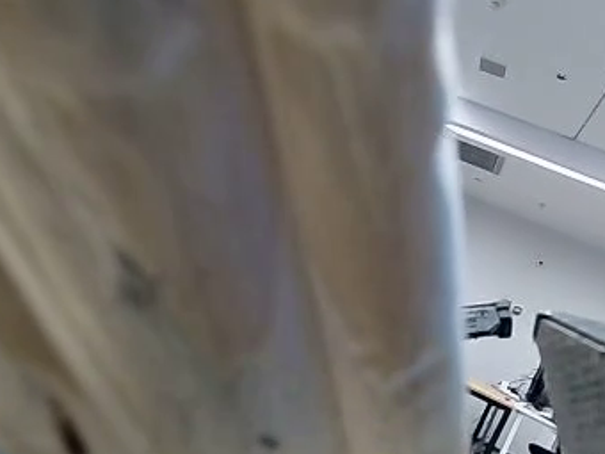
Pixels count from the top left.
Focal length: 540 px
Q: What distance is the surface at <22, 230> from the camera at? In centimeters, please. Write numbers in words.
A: four centimetres
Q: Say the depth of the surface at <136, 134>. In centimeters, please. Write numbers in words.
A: four centimetres
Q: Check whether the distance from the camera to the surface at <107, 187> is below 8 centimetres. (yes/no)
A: yes
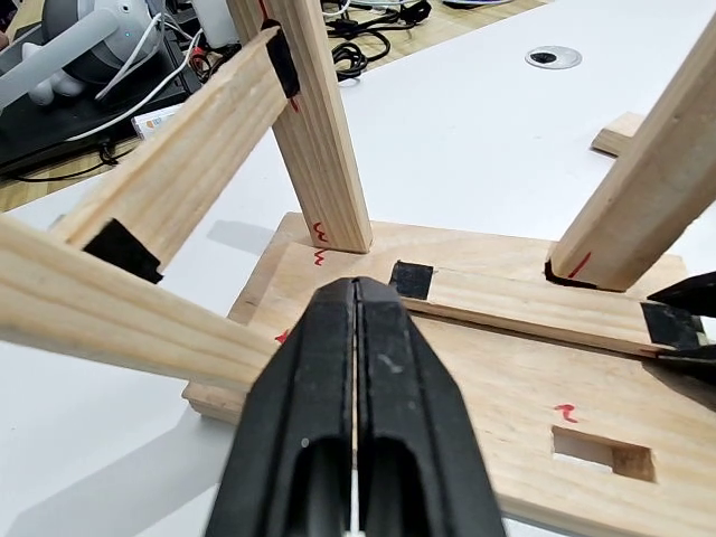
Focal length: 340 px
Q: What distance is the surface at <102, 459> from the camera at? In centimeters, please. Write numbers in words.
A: eighteen centimetres
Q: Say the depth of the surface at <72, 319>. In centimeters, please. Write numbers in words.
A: seven centimetres
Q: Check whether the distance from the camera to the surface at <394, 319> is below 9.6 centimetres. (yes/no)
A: yes
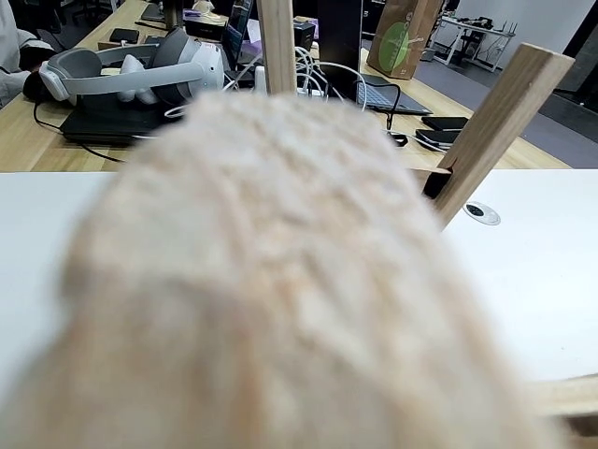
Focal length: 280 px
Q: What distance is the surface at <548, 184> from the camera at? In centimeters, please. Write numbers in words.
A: fifty-three centimetres
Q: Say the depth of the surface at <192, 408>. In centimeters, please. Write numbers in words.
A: four centimetres
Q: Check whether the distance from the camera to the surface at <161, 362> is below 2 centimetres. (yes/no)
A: no
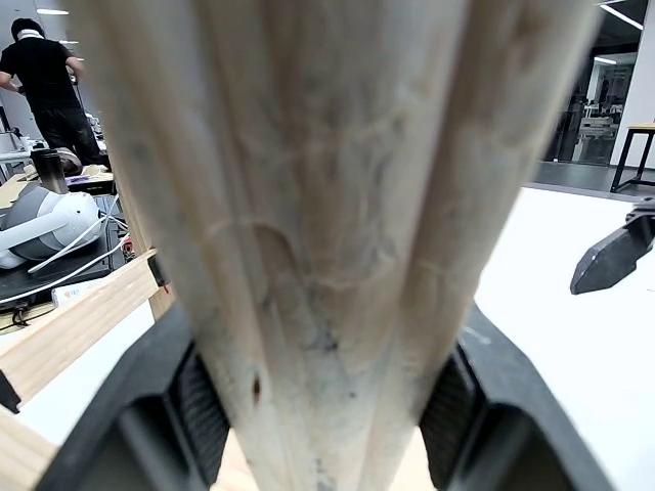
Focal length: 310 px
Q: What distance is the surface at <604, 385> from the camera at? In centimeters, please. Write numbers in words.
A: twenty-seven centimetres
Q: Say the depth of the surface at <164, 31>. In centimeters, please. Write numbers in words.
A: three centimetres
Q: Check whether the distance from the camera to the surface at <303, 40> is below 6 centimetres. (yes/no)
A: yes
